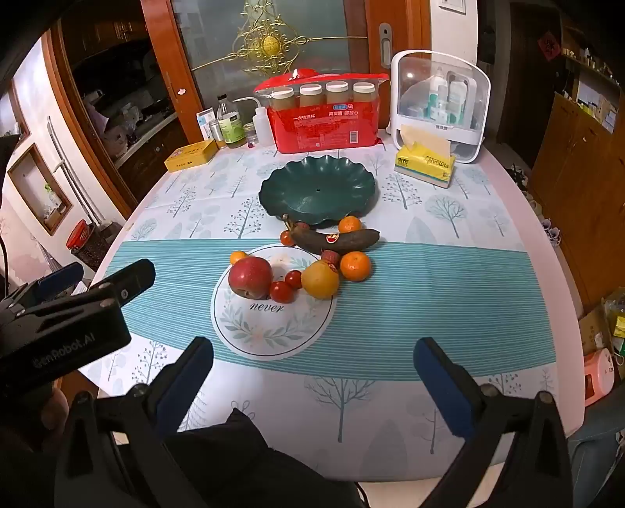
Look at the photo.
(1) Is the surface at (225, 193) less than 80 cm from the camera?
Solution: yep
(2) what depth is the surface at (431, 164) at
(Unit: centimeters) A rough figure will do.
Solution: 44
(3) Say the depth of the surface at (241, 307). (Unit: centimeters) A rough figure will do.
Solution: 36
